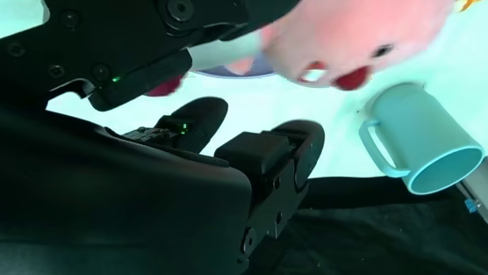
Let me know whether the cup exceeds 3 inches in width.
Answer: yep
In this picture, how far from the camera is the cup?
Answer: 12.0 inches, roughly.
